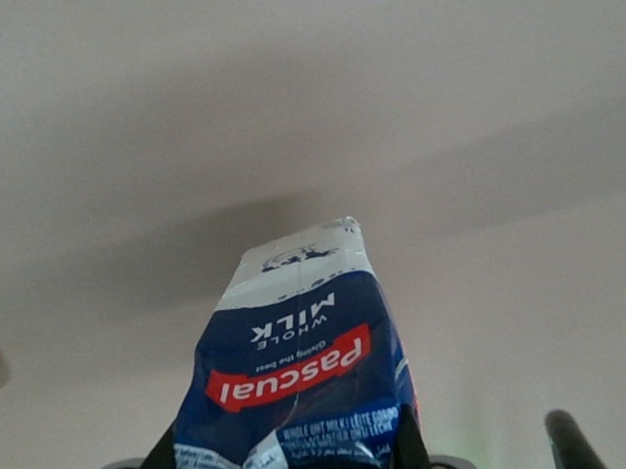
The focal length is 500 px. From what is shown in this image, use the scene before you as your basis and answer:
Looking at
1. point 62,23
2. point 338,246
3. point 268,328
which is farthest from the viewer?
point 62,23

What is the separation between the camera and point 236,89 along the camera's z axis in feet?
1.328

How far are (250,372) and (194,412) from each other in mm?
20

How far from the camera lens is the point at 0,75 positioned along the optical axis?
401 millimetres

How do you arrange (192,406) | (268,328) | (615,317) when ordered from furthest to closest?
(615,317) > (268,328) > (192,406)

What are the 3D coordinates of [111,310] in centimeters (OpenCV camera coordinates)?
(-19.8, 7.5, 49.7)

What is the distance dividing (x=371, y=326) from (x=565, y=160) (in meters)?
0.348

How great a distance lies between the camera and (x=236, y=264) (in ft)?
1.556

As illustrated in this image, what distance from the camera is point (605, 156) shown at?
0.426m

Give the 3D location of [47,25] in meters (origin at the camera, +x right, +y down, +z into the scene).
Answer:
(-0.201, -0.158, 0.384)

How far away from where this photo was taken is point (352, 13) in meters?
0.379

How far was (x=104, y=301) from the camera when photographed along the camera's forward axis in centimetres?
49.2

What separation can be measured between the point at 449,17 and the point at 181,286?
333mm

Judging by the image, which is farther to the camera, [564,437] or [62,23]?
[62,23]

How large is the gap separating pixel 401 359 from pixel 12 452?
61.5 cm

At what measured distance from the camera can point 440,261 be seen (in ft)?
1.549

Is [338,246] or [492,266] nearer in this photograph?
[338,246]

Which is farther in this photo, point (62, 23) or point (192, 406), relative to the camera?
point (62, 23)

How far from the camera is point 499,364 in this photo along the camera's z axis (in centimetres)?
52.8

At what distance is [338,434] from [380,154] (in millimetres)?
334

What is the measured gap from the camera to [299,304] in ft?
0.620

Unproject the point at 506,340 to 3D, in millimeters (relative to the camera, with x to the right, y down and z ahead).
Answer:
(202, 111, 513)

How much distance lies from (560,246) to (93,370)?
488 mm
